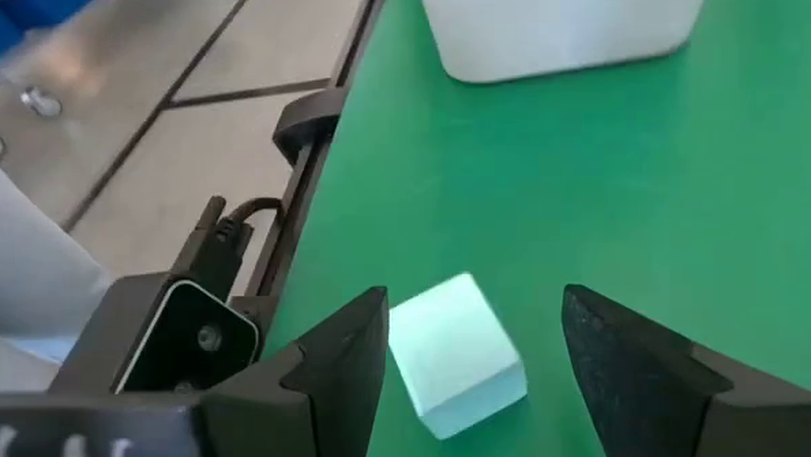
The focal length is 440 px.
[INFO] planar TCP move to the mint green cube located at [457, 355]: 4 millimeters to the left and 16 millimeters down
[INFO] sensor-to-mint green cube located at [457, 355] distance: 115 millimeters
